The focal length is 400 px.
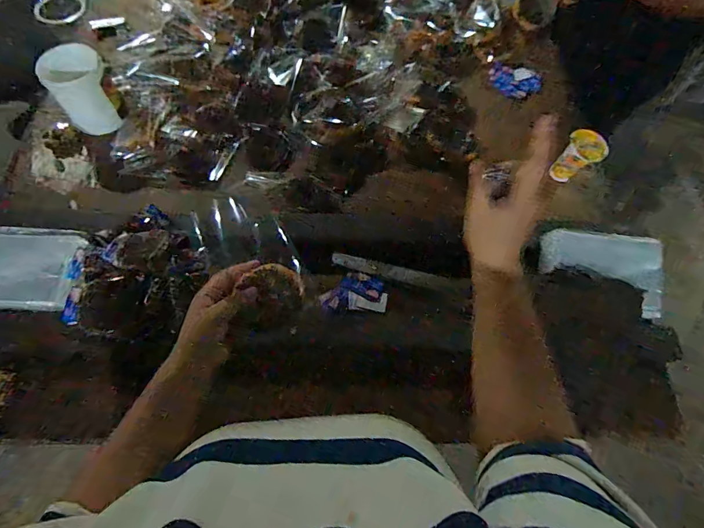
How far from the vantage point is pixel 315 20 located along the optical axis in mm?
993

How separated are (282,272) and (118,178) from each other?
0.526 metres

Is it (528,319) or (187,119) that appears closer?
(528,319)

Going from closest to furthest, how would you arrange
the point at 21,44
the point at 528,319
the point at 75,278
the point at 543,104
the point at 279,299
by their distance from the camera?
the point at 279,299, the point at 528,319, the point at 75,278, the point at 21,44, the point at 543,104

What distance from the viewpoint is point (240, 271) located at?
1.628 ft

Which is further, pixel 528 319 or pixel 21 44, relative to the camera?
pixel 21 44

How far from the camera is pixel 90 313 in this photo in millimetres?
636

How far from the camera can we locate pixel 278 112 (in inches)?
33.95

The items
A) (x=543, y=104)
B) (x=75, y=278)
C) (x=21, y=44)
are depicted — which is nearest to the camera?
(x=75, y=278)

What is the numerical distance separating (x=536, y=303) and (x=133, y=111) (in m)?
0.882

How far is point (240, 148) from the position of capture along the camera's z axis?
84.5 centimetres

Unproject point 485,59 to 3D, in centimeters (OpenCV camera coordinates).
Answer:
(33.2, -50.8, 99.5)

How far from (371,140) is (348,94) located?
11.8cm

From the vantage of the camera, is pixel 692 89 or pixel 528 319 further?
pixel 692 89

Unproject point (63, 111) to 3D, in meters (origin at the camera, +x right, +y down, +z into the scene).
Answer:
(-0.579, -0.305, 0.803)

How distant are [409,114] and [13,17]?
781 mm

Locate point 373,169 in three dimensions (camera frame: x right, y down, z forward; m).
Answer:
(0.044, -0.199, 0.840)

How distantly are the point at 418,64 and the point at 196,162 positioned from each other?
1.825 feet

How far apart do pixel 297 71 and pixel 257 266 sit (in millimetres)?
564

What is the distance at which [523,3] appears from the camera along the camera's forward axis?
108.0cm

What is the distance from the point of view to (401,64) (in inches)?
36.67

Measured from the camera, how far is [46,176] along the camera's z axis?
796 mm

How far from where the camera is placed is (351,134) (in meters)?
0.848
